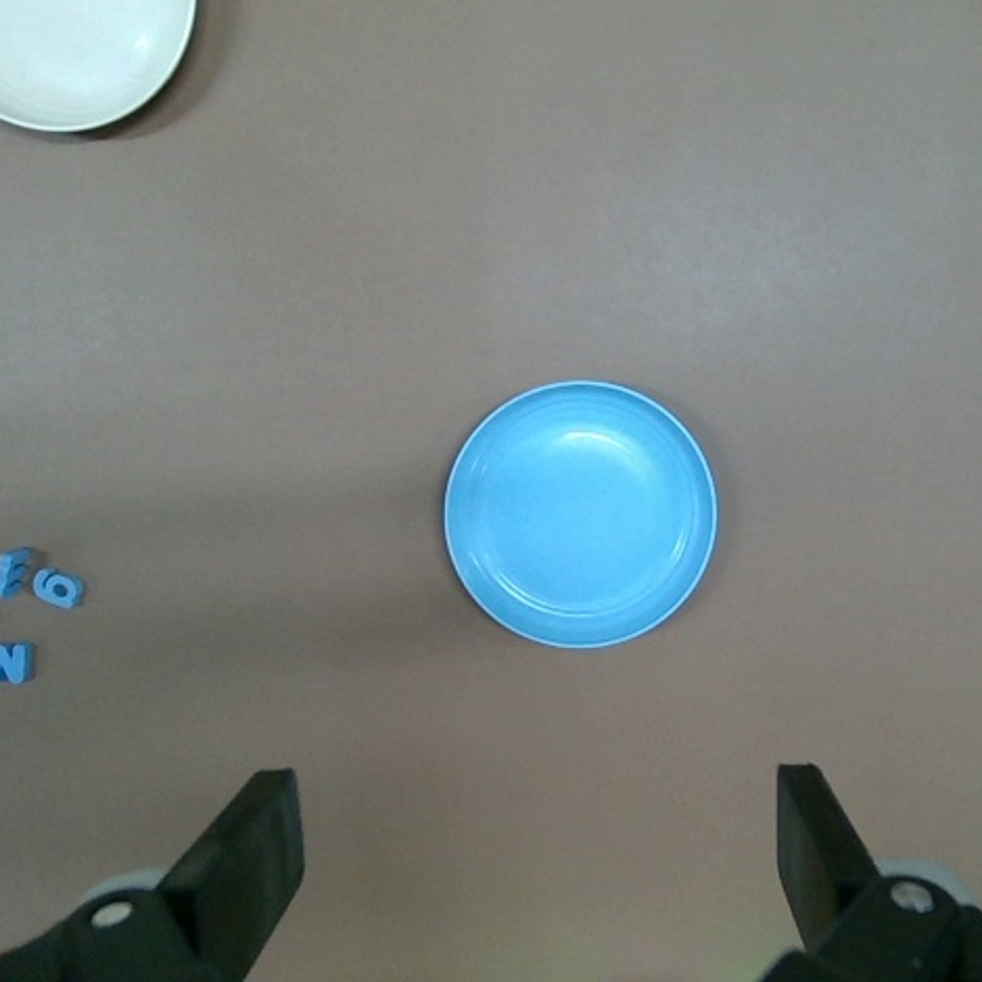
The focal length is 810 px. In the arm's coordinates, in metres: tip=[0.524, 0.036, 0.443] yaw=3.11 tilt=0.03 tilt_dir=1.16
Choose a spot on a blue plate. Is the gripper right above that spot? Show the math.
Blue plate: pixel (581, 512)
Where the gripper would land: (580, 477)
Offset right in the image: about 0.000 m
Offset up in the image: about -0.027 m
Image right, in the arm's axes = (cos(yaw), sin(yaw)) = (cos(3.11), sin(3.11)) = (-1.000, 0.032)
Image up, in the arm's axes = (-sin(yaw), cos(yaw)) = (-0.032, -1.000)
Move = offset right * image right + offset up * image up = 0.000 * (-1.000, 0.032) + (-0.027) * (-0.032, -1.000) = (0.001, 0.027) m
Goal = tip + move = (0.524, 0.036) + (0.001, 0.027) = (0.525, 0.063) m
Length of the move = sqrt(0.001^2 + 0.027^2) = 0.027 m
Lined up (within 0.02 m)? 0.027 >= 0.02, so no
